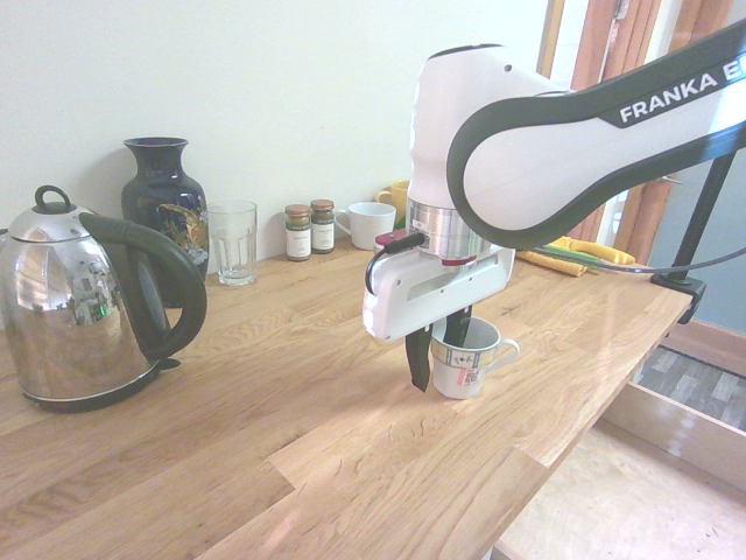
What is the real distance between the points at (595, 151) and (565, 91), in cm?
11.7
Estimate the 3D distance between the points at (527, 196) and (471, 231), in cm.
13.8
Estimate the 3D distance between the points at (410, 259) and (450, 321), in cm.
13.8
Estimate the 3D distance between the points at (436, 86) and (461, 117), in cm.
3.2
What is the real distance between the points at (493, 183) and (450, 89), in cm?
12.6
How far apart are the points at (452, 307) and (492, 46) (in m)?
0.247
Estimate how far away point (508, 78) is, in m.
0.364
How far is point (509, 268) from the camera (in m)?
0.525
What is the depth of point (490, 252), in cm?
49.1
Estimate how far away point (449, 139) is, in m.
0.382
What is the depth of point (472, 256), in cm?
44.9
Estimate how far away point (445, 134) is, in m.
0.382
